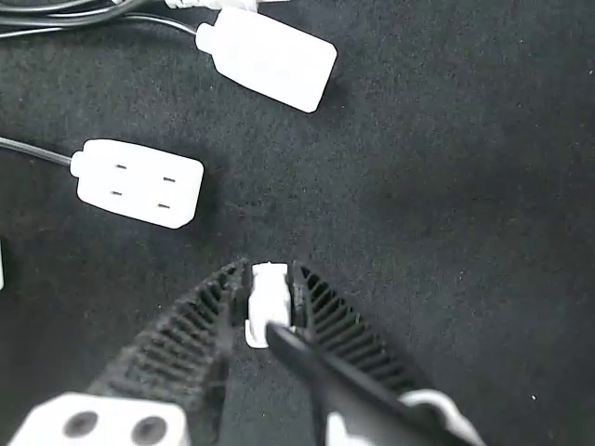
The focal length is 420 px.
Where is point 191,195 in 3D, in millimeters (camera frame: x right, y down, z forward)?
(-50, -12, 182)

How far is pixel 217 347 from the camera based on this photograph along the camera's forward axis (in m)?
0.10

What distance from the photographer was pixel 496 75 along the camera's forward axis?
0.19 metres

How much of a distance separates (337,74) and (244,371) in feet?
0.50

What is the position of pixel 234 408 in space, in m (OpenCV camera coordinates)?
(-0.038, 0.096, 0.218)

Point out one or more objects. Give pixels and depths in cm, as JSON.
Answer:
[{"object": "small white plug", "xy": [266, 298], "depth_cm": 12.0}]

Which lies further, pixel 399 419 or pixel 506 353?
pixel 506 353

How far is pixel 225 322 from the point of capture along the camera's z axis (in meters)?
0.10

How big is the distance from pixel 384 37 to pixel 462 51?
36 millimetres

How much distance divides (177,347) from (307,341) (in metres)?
0.03

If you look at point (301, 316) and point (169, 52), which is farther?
point (169, 52)

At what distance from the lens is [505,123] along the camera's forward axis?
19.7cm

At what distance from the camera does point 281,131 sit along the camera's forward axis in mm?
195

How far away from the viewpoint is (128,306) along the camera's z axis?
0.21 metres

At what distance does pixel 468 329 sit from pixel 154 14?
0.693 ft

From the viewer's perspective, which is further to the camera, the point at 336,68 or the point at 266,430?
the point at 266,430

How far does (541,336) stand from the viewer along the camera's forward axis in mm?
216

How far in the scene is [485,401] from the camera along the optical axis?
0.22 m
